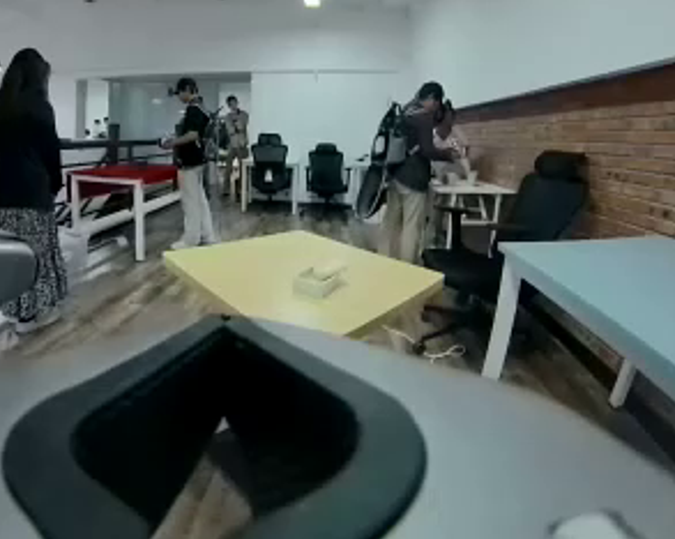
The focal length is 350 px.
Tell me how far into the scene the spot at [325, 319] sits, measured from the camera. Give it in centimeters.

I'd say 79 cm.

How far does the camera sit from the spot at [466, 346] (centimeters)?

It's roughly 212 cm from the lens.

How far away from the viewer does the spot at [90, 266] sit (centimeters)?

Approximately 250 cm.

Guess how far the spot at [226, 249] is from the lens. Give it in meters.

1.12 m.

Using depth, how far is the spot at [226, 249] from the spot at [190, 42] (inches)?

The distance is about 211 in.

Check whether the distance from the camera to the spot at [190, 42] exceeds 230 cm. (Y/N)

Y

